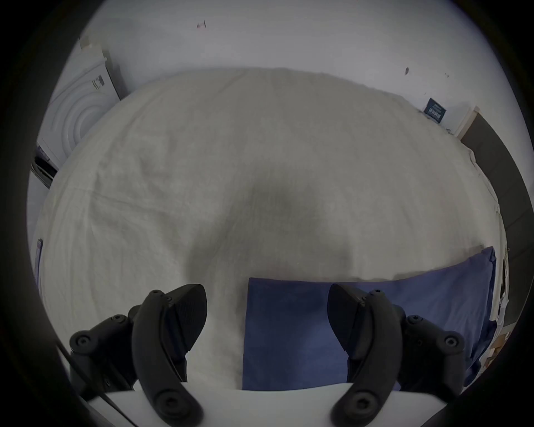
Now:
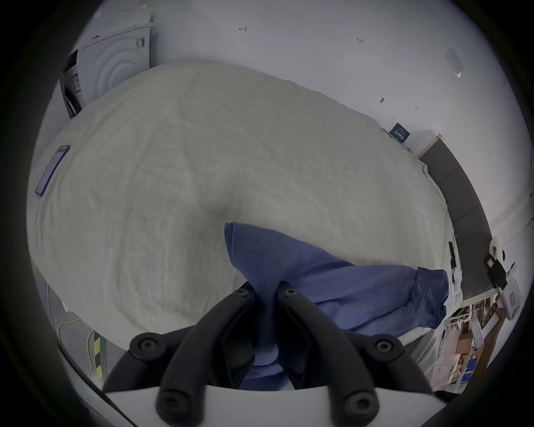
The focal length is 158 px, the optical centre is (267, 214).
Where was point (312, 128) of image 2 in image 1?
[324, 152]
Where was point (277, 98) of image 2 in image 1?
[252, 101]
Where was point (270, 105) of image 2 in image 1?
[233, 121]
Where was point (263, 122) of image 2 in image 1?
[207, 179]
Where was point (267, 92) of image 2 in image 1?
[237, 94]
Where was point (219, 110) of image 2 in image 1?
[138, 175]
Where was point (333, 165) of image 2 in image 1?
[375, 260]
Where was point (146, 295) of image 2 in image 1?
out of view
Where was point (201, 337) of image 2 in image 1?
on the gripper
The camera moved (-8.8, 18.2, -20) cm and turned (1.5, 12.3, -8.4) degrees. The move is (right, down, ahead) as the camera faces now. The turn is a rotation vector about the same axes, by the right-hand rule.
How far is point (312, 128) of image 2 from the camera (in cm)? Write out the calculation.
Same point in image 1: (324, 152)
Lens distortion: too large to triangulate
Estimated depth: about 41.0 cm
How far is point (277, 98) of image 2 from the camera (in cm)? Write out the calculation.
Same point in image 1: (252, 101)
Lens distortion: too large to triangulate
Estimated depth: about 46.1 cm
